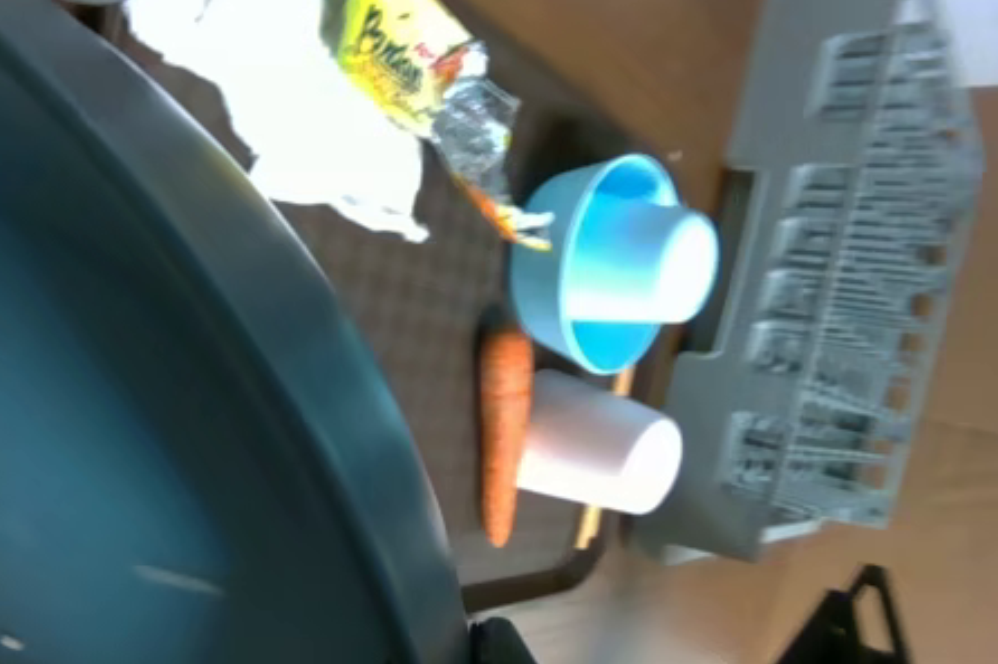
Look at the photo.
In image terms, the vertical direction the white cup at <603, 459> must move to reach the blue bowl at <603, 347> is up.
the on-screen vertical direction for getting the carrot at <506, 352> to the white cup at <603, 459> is down
